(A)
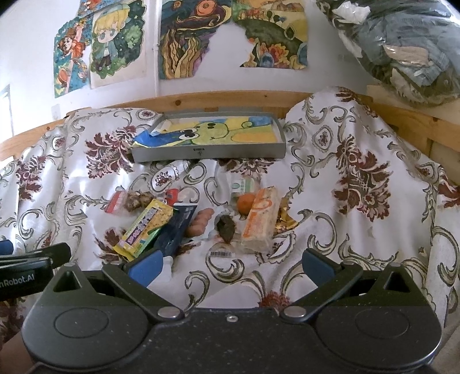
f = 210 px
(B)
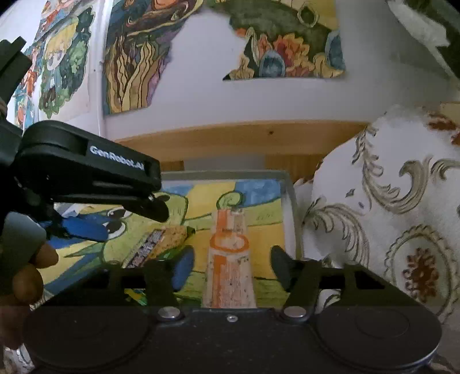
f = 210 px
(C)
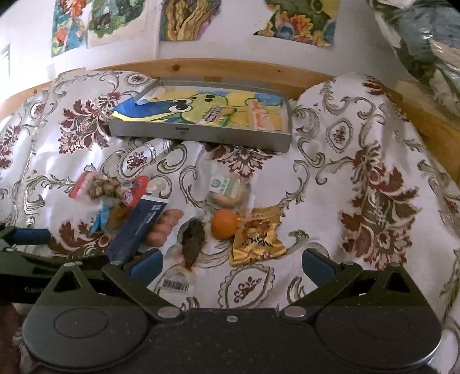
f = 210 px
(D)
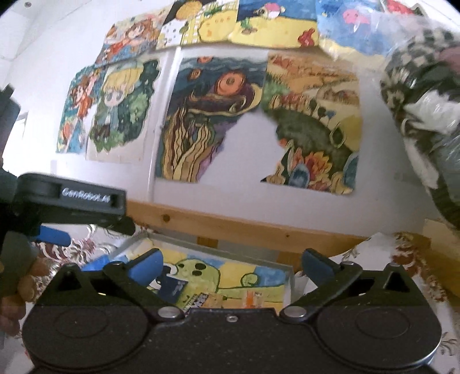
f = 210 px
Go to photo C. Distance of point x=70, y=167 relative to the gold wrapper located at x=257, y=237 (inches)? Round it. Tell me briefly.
Roughly 14 inches in a straight line.
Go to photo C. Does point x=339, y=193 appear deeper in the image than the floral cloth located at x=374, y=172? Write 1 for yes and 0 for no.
1
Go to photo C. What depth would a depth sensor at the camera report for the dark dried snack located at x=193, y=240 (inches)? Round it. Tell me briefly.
10 inches or so.
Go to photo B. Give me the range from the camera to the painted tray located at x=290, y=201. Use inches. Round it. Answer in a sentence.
It's 9 inches away.
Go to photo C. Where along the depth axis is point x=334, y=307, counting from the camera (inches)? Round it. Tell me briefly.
Somewhere near 2 inches.
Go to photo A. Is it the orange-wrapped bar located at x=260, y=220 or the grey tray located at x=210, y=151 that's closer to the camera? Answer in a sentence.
The nearer one is the orange-wrapped bar.
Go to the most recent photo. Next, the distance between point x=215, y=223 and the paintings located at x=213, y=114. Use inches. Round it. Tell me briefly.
About 11 inches.
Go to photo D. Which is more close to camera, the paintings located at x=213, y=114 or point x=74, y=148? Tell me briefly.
Looks like the paintings located at x=213, y=114.
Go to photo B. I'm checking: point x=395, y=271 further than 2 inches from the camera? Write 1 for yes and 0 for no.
1
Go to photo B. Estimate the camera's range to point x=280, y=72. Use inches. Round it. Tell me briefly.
Approximately 14 inches.
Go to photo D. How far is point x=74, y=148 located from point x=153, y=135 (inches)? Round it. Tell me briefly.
Roughly 15 inches in a straight line.
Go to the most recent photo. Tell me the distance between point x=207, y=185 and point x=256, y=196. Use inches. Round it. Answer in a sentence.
It comes to 5 inches.
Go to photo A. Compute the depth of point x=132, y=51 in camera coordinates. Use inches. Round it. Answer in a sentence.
It's about 24 inches away.
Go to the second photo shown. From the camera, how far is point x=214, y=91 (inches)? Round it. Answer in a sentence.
I'd estimate 15 inches.
